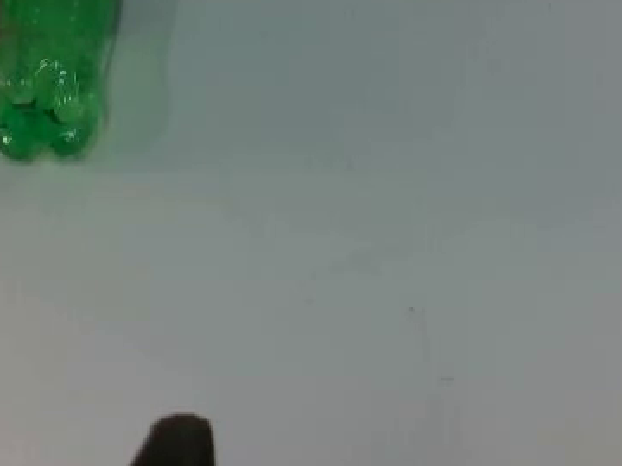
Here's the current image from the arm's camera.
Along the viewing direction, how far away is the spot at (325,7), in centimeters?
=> 57.8
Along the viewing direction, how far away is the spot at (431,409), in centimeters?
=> 42.5
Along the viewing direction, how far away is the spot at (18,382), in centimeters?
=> 43.1
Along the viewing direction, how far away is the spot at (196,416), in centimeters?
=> 40.9
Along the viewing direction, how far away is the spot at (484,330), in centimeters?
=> 44.8
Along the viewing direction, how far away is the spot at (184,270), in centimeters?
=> 46.7
